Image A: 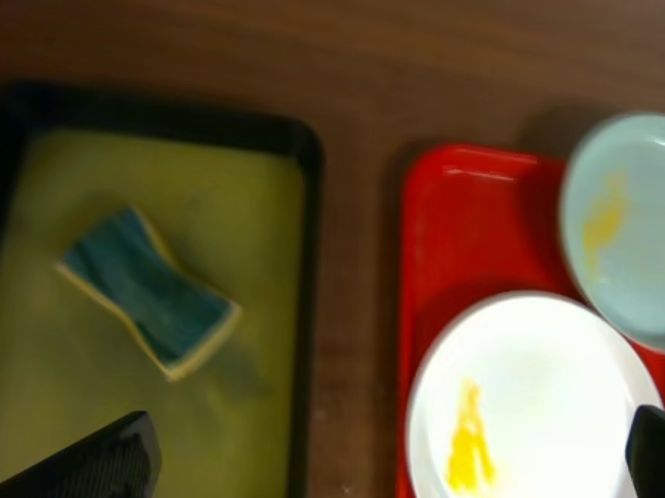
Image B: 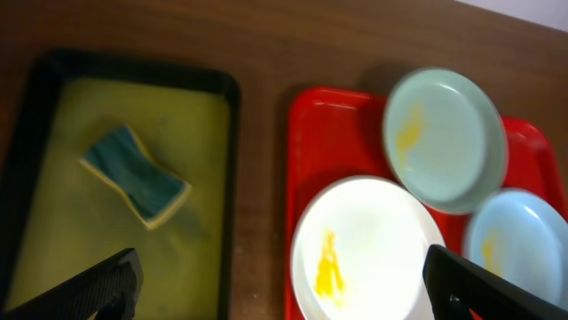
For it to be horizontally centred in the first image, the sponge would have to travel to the right.
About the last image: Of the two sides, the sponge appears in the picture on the left.
